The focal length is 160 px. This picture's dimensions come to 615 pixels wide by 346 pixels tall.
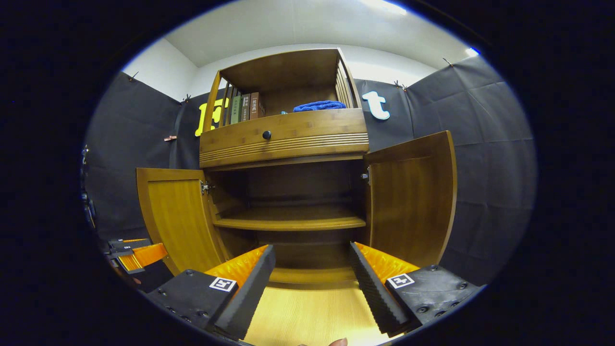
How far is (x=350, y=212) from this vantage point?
0.56 metres

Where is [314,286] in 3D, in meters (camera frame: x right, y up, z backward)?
(0.028, -0.554, -0.523)

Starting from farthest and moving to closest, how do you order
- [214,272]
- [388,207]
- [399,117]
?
1. [399,117]
2. [388,207]
3. [214,272]

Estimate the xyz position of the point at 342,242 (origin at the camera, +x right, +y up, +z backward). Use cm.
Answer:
(20.4, -44.6, -83.4)

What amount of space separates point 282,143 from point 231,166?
181mm

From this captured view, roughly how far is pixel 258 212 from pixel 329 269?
44.7 centimetres

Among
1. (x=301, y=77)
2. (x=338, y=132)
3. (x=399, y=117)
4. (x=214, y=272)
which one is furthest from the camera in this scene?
(x=399, y=117)

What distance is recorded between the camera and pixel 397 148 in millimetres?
243

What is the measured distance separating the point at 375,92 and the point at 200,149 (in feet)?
4.11

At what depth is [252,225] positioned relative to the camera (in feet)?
1.57

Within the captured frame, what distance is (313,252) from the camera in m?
0.75

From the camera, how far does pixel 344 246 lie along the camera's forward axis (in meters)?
0.79

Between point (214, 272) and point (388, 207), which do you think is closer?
point (214, 272)

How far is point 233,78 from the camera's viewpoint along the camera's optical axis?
0.58 meters

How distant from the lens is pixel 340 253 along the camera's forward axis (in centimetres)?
71.4

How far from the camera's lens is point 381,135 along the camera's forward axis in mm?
994

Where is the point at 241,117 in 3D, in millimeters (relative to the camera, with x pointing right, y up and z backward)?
(-328, 331, -657)

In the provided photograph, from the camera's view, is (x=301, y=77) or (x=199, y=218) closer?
(x=199, y=218)

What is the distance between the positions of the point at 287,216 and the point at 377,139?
851mm

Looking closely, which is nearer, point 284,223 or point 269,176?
point 284,223

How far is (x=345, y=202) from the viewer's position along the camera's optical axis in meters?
0.75

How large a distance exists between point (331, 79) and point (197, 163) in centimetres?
106.1

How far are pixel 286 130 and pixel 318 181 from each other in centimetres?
46.0
